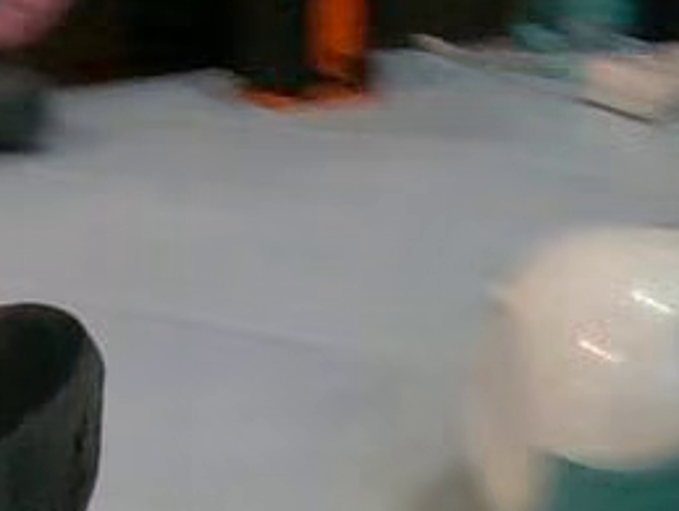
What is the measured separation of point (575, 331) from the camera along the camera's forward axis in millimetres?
216

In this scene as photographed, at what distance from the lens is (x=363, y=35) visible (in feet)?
2.017

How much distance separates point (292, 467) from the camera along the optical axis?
0.281m

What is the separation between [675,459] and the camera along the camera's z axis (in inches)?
8.09

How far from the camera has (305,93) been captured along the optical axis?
0.610 m

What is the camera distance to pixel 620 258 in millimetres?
224

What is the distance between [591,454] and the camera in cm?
20.8

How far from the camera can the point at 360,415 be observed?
306 millimetres

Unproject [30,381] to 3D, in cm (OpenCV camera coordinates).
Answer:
(-2.4, 1.0, 8.3)

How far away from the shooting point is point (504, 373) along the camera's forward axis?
0.231 meters
